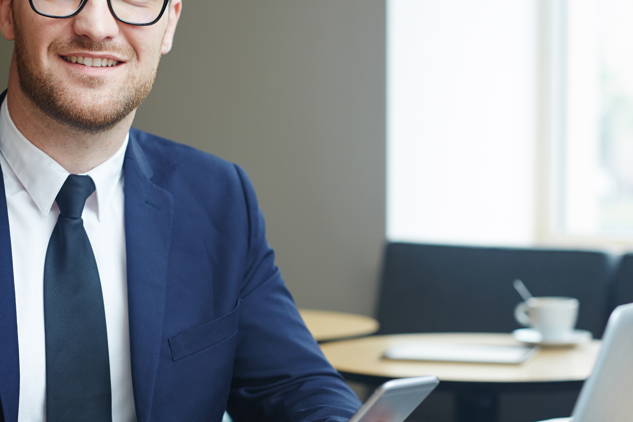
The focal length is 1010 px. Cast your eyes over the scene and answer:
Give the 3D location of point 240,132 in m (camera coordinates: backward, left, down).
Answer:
(-4.19, 0.31, -0.33)

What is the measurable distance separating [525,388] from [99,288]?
3.42ft

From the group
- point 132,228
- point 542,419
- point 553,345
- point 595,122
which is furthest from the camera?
point 595,122

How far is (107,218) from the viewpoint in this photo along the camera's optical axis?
1.38 meters

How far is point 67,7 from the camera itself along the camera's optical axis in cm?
133

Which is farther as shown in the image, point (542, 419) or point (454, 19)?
point (454, 19)

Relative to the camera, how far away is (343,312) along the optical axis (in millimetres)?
3927

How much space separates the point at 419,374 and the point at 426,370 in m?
0.10

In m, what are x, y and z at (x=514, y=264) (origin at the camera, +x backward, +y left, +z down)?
(-3.31, -0.65, 0.18)

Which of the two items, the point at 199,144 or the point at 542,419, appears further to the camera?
the point at 199,144

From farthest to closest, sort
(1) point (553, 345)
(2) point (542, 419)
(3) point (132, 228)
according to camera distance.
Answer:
(2) point (542, 419), (1) point (553, 345), (3) point (132, 228)

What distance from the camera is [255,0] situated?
413 centimetres

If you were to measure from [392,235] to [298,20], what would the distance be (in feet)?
3.07

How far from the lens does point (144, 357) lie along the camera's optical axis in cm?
128

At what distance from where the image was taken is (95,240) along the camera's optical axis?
136 cm

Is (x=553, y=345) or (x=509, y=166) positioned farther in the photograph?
(x=509, y=166)

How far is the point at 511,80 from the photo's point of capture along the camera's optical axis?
3912mm

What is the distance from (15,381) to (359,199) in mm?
2678

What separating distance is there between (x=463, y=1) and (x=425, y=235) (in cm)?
89

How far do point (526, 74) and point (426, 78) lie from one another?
43 cm

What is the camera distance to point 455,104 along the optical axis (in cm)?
385

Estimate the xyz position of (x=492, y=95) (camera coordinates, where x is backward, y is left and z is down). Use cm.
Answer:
(-390, -67, -44)

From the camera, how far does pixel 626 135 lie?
3.69m
